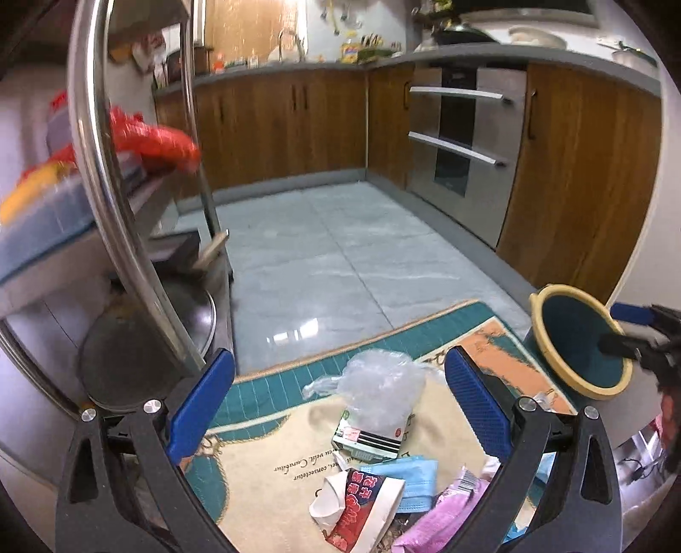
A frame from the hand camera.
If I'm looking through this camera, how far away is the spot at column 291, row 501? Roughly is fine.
0.19 m
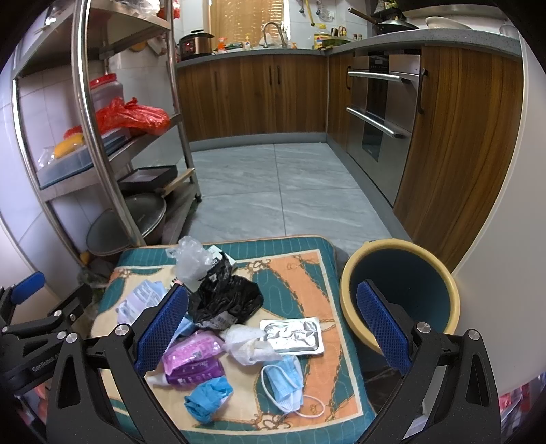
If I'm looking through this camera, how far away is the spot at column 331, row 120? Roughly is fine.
1.41 m
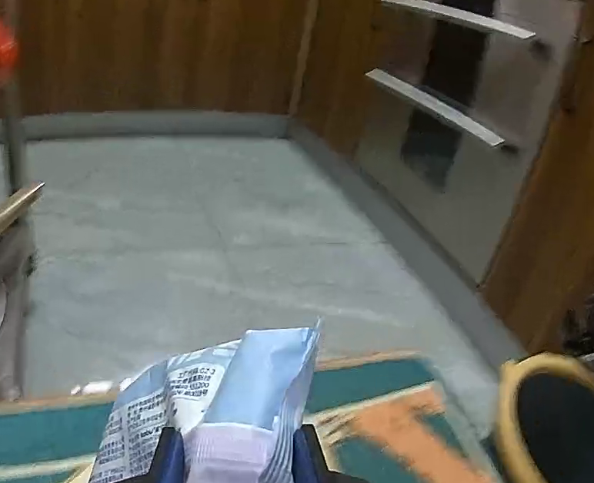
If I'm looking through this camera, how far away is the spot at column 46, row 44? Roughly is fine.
1.27 m
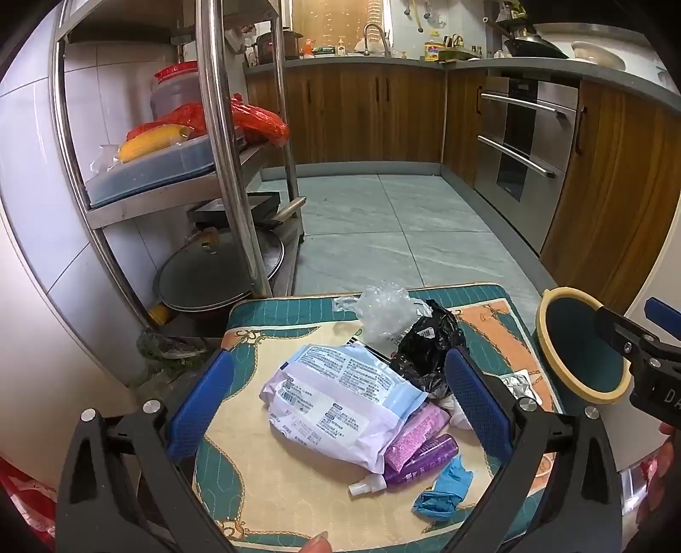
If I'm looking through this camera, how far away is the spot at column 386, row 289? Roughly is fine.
0.34 m
